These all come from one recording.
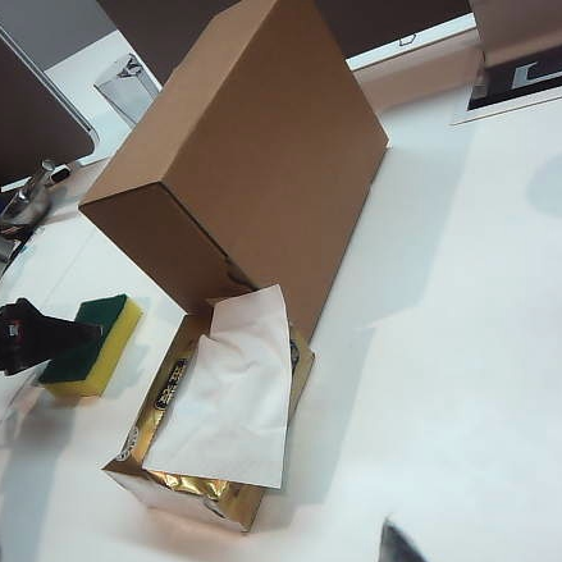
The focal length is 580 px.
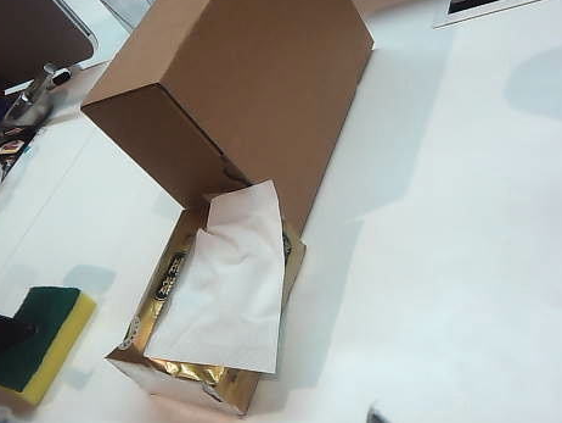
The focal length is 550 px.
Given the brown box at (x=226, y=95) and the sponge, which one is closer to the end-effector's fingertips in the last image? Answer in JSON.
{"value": "brown box"}
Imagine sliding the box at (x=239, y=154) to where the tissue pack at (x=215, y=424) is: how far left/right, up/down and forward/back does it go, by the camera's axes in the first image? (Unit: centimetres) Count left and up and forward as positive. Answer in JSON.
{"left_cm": 1.5, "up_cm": -17.3, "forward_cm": -2.7}
